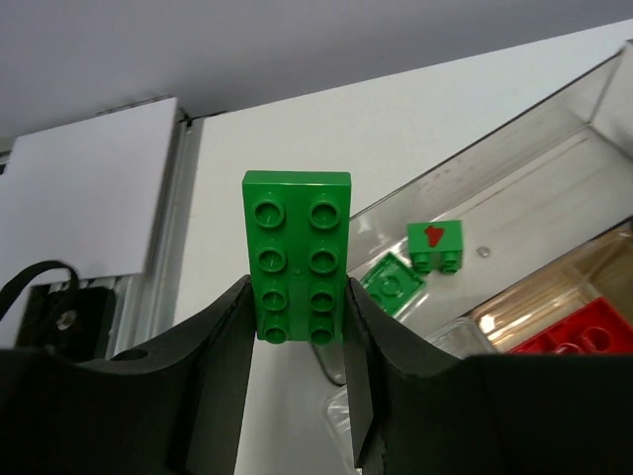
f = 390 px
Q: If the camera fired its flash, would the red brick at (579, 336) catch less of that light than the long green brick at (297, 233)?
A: yes
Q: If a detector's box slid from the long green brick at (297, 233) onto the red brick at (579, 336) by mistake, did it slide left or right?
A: right
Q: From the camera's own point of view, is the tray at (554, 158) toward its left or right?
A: right
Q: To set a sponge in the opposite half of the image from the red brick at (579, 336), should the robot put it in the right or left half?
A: left
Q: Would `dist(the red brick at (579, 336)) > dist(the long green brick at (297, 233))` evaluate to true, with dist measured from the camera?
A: yes
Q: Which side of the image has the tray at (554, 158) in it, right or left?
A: right
